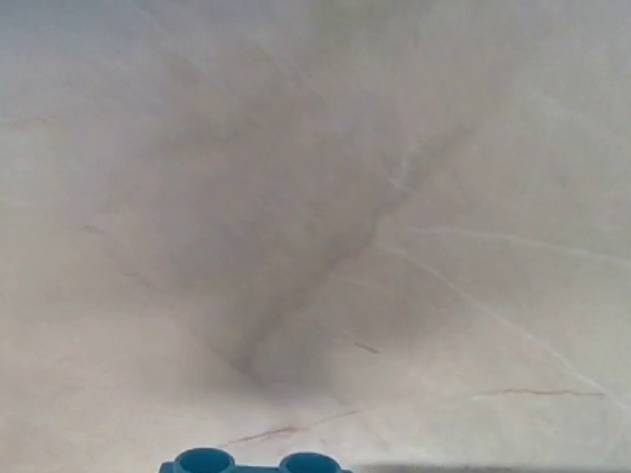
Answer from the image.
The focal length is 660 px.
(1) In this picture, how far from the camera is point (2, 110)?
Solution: Approx. 126 mm
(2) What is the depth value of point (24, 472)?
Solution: Approx. 135 mm
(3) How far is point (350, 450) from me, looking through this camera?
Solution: Approx. 136 mm
